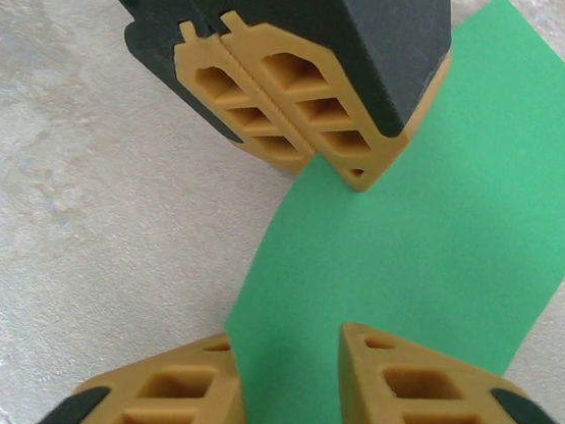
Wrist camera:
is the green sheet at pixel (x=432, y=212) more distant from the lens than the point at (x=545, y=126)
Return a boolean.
False

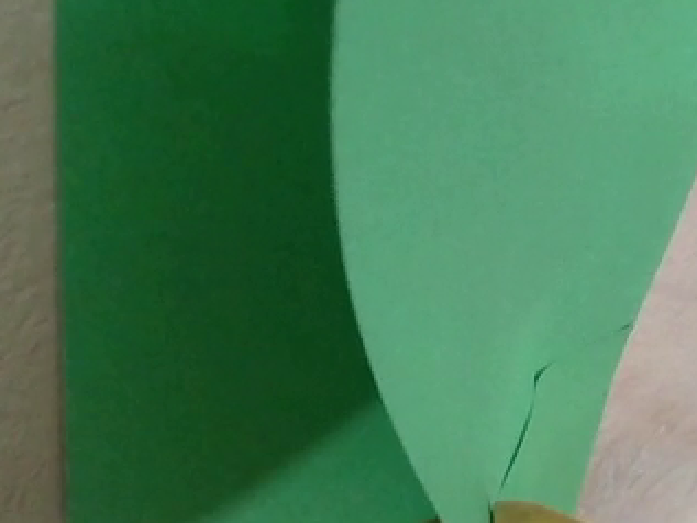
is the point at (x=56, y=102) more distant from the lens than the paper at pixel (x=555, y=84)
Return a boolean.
False

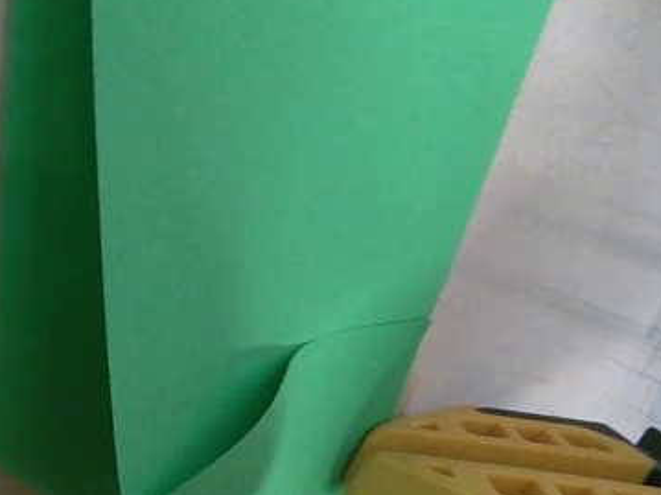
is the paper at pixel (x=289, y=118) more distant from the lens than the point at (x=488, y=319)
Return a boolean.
False

